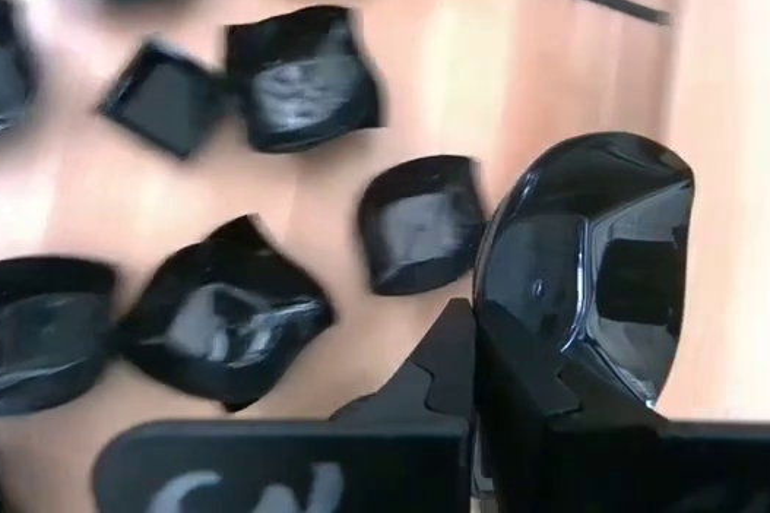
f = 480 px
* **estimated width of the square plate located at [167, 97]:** 6 cm
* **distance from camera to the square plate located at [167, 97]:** 30 cm
